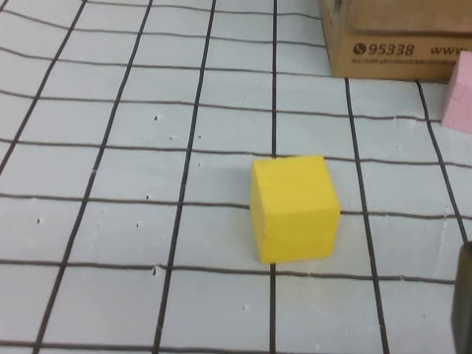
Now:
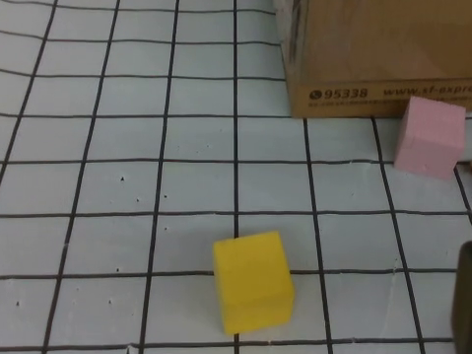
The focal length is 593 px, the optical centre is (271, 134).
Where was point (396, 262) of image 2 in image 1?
[447, 209]
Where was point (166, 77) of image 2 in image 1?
[204, 37]
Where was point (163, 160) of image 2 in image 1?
[198, 105]
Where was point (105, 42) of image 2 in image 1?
[145, 7]
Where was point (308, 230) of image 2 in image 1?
[351, 175]
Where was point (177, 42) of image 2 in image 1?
[217, 11]
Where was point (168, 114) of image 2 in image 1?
[204, 67]
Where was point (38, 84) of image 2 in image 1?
[76, 36]
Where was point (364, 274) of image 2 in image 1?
[411, 218]
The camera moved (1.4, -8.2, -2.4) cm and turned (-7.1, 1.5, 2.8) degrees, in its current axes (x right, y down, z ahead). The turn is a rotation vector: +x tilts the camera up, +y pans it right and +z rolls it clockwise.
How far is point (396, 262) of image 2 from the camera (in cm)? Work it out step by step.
Same point in image 1: (447, 209)
Lens distortion: small
Corrected for the turn = (447, 209) rotated by (7.1, -1.5, -2.8) degrees = (431, 127)
Parallax in y = 127 − 262 = -135 px
Pixels from centre = 127 − 134 = -7 px
Depth = (focal length × move down − pixels from centre × move ahead) ÷ parallax = (593 × (-8.2) − (-7) × (-2.4)) ÷ (-135) = (-4862.6 − 16.8) ÷ (-135) = -4879.4 ÷ (-135) = 36.1 cm
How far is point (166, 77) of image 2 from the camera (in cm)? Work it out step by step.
Same point in image 1: (204, 37)
Lens distortion: small
Corrected for the turn = (204, 37) rotated by (7.1, -1.5, -2.8) degrees = (179, -37)
Parallax in y = -37 − 77 = -114 px
Pixels from centre = -37 − 134 = -171 px
Depth = (focal length × move down − pixels from centre × move ahead) ÷ parallax = (593 × (-8.2) − (-171) × (-2.4)) ÷ (-114) = (-4862.6 − 410.4) ÷ (-114) = -5273 ÷ (-114) = 46.3 cm
